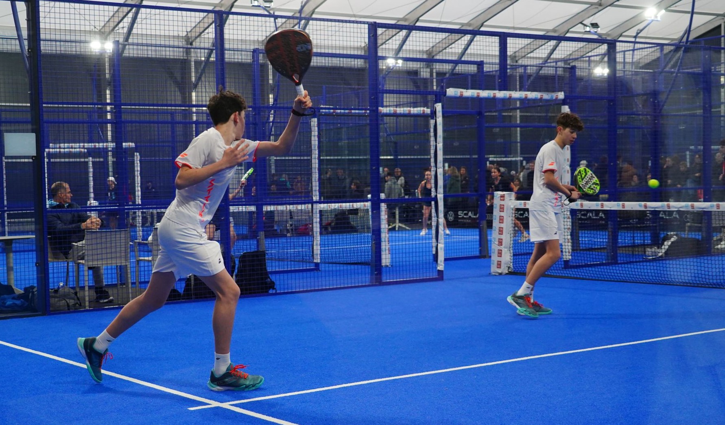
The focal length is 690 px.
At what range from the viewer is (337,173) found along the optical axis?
12719 millimetres

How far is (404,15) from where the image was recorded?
22562 mm

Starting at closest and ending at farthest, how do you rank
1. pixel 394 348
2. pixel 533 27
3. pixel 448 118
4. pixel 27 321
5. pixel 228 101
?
pixel 228 101 → pixel 394 348 → pixel 27 321 → pixel 448 118 → pixel 533 27

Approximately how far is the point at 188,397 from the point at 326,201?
4339mm

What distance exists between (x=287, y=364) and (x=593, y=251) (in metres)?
7.19

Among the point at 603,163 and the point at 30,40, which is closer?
the point at 30,40

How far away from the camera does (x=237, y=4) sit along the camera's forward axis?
20578mm

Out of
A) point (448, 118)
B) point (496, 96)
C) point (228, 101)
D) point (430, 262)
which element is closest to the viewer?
point (228, 101)

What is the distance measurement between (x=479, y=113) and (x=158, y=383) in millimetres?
8068

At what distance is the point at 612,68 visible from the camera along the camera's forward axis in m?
10.3

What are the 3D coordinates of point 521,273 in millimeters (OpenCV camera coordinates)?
(2228, 861, 9648)

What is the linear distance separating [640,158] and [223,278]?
32.0 feet

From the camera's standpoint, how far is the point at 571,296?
7.80 meters

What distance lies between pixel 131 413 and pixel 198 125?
901 cm

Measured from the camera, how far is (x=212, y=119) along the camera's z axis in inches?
174

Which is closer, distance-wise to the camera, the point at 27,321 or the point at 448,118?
the point at 27,321

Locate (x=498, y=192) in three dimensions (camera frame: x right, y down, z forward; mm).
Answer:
(1889, -276, 9523)

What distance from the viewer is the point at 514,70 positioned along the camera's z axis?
15.8 meters

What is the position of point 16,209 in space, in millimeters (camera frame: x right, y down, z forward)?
(-5657, -47, 11250)

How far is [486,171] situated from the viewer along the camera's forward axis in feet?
44.9

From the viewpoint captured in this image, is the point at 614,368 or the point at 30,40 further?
the point at 30,40

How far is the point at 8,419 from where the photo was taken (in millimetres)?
3805

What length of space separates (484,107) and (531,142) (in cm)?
619
